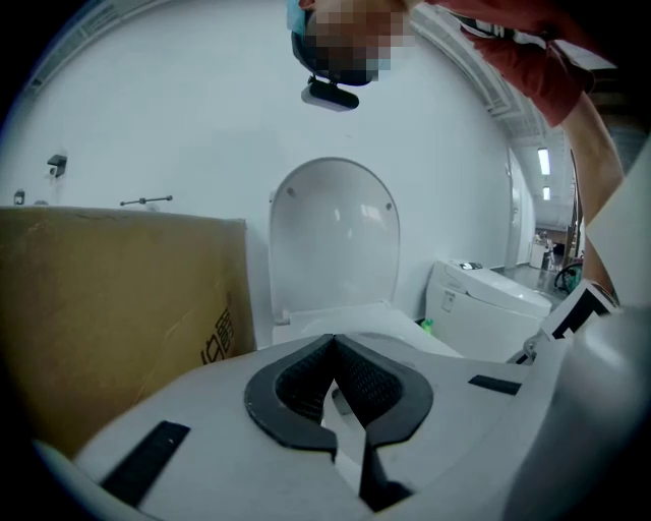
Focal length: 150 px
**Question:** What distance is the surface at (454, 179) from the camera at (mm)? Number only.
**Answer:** 761

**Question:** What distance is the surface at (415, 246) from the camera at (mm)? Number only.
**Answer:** 728

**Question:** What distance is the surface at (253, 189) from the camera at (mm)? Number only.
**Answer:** 489

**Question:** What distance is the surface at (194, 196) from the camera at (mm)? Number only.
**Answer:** 416

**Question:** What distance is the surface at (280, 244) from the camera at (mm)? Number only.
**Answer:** 358

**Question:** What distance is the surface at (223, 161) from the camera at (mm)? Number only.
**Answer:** 421

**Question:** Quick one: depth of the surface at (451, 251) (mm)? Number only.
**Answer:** 845

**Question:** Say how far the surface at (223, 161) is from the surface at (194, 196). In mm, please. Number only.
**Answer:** 161

